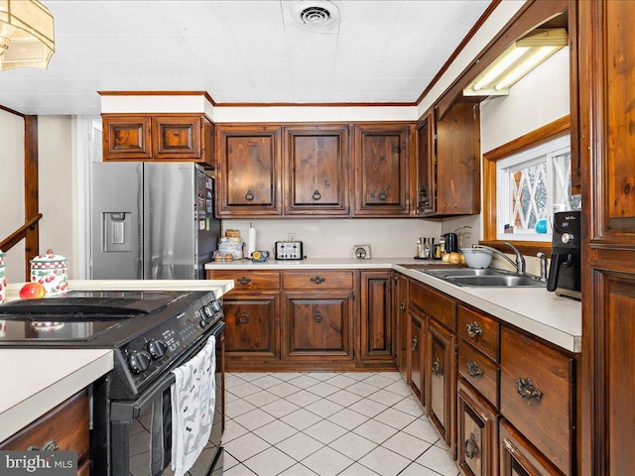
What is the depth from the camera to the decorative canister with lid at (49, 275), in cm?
146.0
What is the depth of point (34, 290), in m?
1.366
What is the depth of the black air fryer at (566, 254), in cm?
140.2
